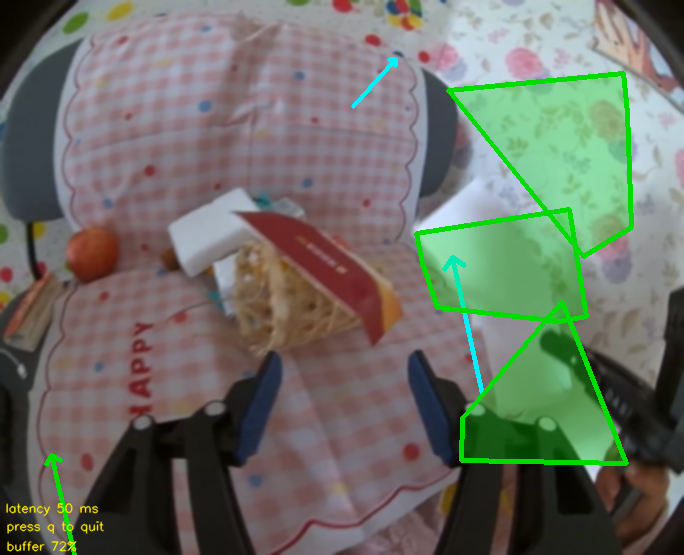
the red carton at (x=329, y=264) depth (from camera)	0.198 metres
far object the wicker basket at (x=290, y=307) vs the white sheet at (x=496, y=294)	the white sheet
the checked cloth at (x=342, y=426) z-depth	0.182 metres
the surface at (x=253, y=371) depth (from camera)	0.205 metres
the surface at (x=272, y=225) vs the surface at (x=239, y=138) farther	the surface at (x=239, y=138)
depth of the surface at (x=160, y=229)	0.282 metres
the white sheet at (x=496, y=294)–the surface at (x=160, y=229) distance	0.394 metres
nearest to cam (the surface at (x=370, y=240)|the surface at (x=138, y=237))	the surface at (x=138, y=237)
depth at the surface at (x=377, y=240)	0.466 metres
